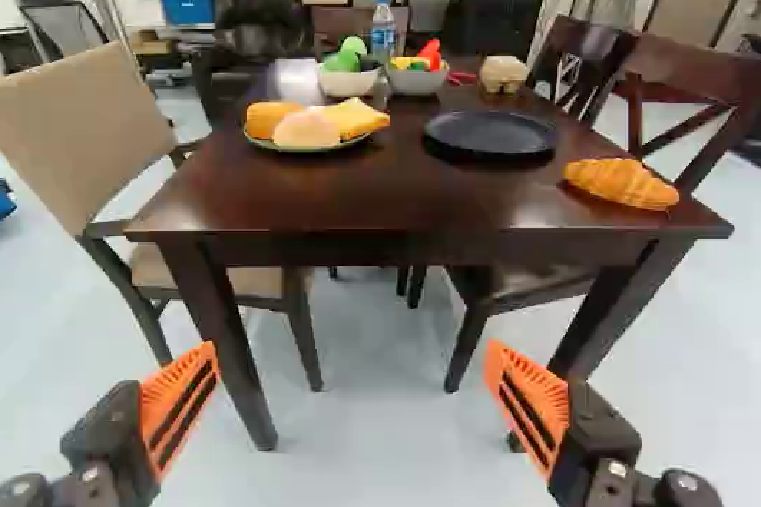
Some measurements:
The food plate near (359, 139) or the golden croissant near (619, 179): which one is farther away from the camera?
food plate
need distance the food plate near (359, 139) to the dark plate near (496, 136)
In cm, please. Round it. Number only.
27
Please tell me the depth of the bottle near (384, 25) as seen from the camera. In cm, please. Round it. Number only.
89
What is the depth value of the dark plate near (496, 136) in cm? Round it. Number only.
67
Tell me if the golden croissant near (619, 179) would slide into a 11 cm opening without touching the sides. Reply YES or NO.
YES
